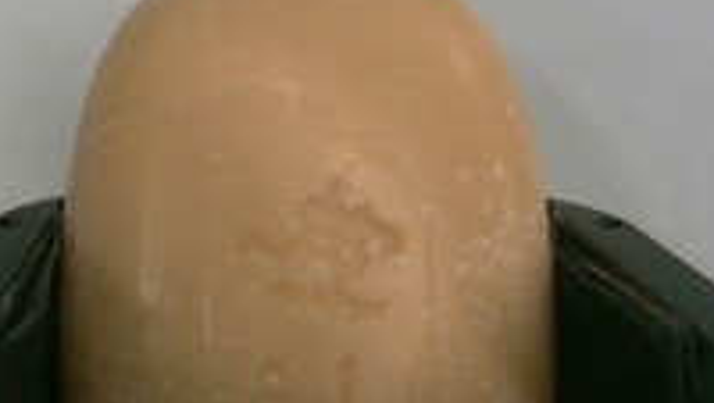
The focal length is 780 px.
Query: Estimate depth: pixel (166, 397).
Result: 0.073 m.
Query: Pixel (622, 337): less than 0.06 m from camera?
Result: No.
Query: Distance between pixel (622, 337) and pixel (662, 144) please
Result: 0.097 m.
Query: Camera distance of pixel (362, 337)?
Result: 0.075 m.
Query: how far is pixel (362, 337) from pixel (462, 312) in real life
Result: 0.011 m.
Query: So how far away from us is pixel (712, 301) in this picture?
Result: 0.079 m.
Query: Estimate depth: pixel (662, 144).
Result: 0.168 m.
